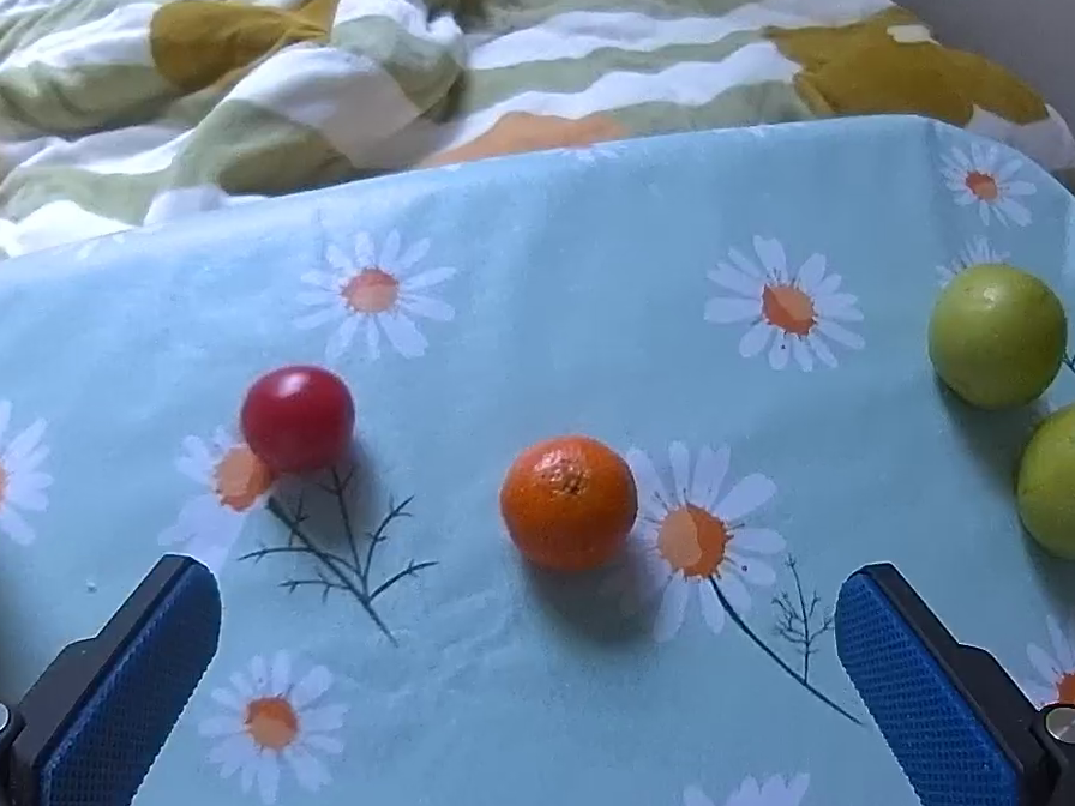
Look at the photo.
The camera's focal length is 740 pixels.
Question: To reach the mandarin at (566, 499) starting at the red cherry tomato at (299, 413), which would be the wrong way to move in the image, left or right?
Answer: left

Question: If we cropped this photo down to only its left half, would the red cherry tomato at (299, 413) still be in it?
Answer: yes

